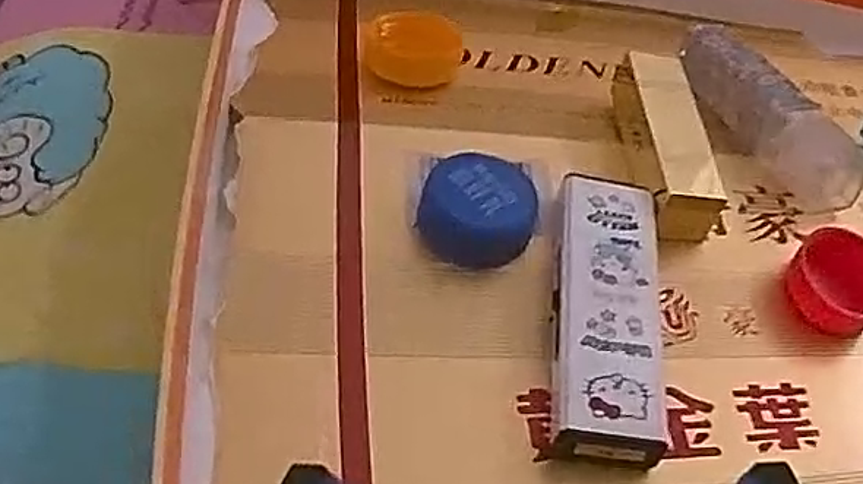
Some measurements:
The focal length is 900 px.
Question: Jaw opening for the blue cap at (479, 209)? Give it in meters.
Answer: 0.030 meters.

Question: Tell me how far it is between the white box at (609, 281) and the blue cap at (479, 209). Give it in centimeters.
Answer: 3.6 centimeters.

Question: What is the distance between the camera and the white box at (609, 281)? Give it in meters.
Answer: 0.216 meters.

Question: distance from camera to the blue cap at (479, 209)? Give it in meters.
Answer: 0.220 meters.

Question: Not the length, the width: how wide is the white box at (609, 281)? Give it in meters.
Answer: 0.025 meters.

